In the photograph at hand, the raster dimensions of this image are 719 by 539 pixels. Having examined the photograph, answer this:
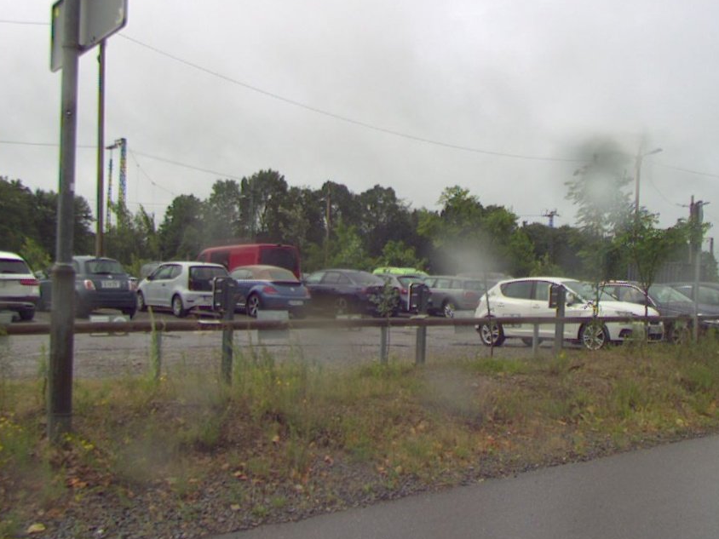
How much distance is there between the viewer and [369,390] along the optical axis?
8016 millimetres

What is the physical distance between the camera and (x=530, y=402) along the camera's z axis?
8.32 metres

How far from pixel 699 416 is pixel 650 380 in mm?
1003

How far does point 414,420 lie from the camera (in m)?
7.47

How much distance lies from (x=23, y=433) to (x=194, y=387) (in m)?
2.43

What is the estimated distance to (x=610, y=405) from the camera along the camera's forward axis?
887 centimetres

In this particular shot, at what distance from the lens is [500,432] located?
7.50 m

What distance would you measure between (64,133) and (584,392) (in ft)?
19.2

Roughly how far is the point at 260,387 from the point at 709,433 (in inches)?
176

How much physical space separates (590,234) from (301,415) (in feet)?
24.4

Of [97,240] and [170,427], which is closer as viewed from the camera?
[170,427]

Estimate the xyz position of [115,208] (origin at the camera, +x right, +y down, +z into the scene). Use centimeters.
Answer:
(-719, -173, 2488)

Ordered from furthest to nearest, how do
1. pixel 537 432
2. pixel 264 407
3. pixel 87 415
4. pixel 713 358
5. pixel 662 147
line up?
1. pixel 662 147
2. pixel 713 358
3. pixel 537 432
4. pixel 264 407
5. pixel 87 415

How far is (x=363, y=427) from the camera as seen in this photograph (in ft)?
23.1

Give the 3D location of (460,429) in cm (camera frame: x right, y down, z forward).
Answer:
(87, 133, 725)

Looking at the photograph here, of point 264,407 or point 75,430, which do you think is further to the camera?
point 264,407

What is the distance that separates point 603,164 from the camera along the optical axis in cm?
1249

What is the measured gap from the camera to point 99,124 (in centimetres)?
2510

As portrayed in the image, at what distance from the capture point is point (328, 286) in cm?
2647

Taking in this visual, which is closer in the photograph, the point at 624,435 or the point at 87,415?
the point at 87,415

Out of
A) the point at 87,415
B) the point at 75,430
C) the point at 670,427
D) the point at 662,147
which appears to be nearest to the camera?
the point at 75,430

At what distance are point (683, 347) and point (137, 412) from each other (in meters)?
8.61

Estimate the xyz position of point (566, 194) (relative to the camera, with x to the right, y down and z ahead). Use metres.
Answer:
(3.06, -1.07, 12.62)
